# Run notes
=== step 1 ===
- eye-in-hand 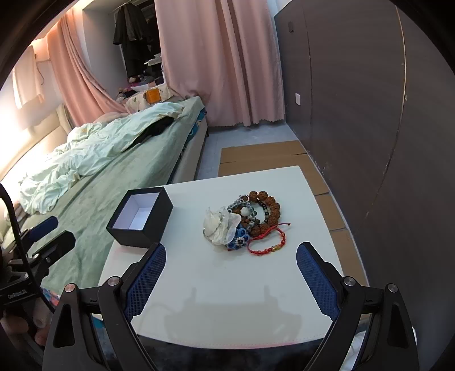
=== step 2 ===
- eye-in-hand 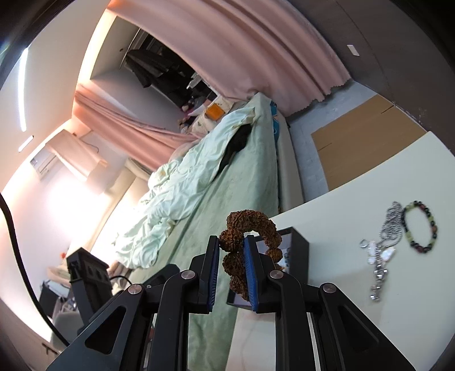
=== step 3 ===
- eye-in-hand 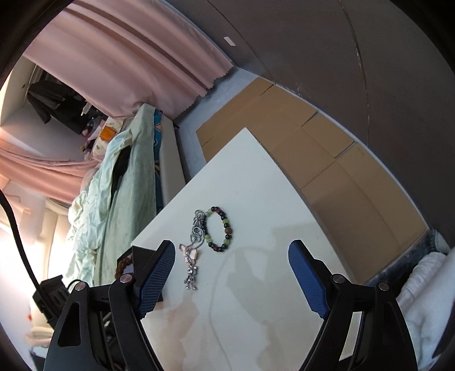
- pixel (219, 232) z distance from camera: 25.2 cm.
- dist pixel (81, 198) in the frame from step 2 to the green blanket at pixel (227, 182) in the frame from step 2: 203.3 cm.
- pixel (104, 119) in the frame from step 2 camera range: 167.0 cm.
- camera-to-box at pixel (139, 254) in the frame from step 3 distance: 30.2 cm.
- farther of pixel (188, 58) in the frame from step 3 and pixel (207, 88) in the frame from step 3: Pixel (207, 88) in the frame from step 3.
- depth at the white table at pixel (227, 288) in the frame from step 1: 22.7 cm.
